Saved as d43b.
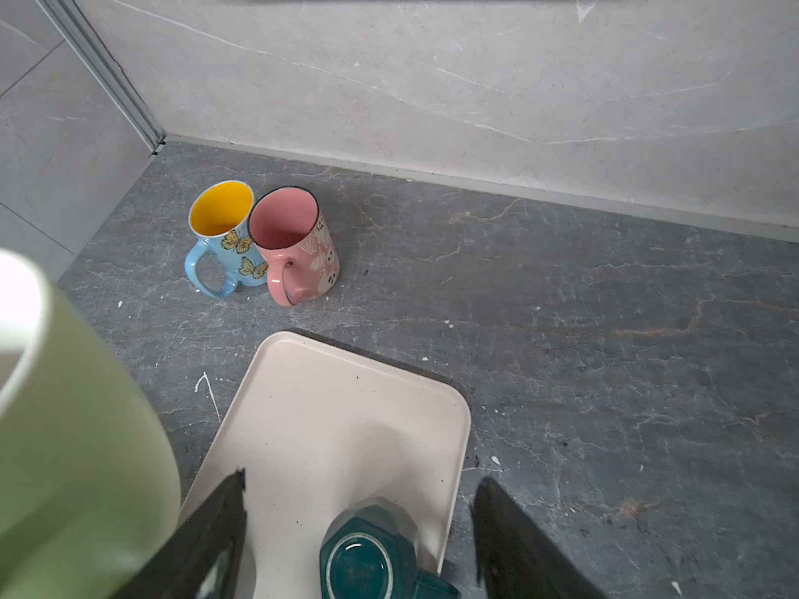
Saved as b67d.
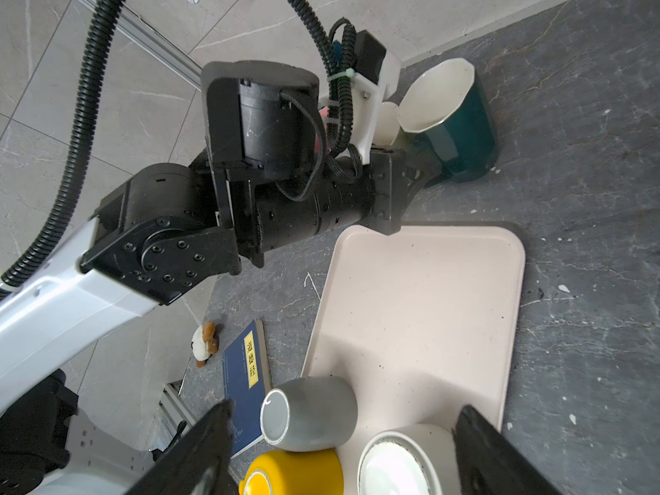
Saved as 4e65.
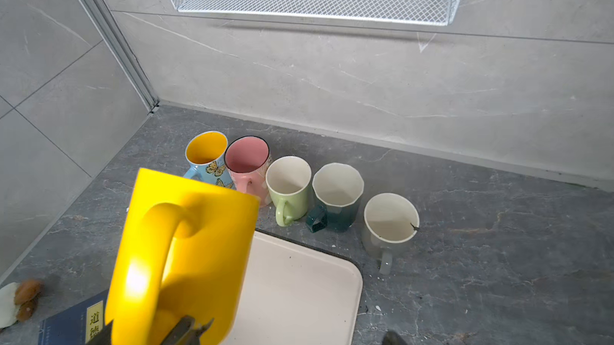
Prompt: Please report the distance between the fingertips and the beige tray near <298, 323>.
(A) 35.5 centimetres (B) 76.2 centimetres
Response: A

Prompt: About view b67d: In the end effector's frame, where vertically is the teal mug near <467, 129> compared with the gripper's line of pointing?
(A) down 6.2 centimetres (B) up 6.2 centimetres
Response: B

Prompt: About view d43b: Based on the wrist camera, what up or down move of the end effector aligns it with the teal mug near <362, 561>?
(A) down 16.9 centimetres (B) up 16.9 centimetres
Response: A

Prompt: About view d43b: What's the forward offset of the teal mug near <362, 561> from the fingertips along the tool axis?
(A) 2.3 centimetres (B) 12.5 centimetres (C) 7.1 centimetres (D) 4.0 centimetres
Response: C

